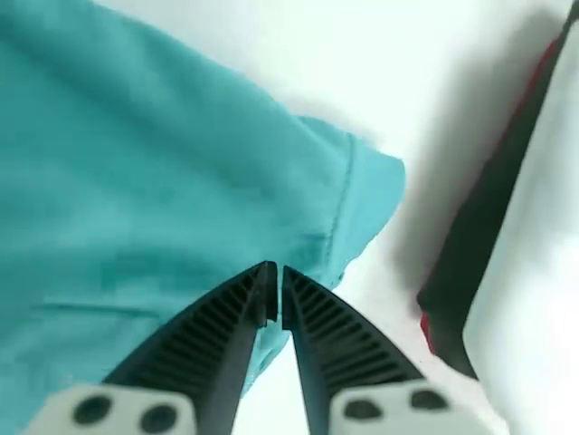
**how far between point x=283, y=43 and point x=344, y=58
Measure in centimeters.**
Around 2.5 centimeters, point to point.

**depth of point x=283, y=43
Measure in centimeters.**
Somewhere near 16.1 centimeters.

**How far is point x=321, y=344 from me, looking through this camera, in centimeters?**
Somewhere near 9.6 centimeters.

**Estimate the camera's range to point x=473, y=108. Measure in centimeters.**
Its depth is about 17.4 centimeters.

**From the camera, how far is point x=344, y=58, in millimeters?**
I'd estimate 165 millimeters.

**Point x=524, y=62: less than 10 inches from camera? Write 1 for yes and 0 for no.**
1

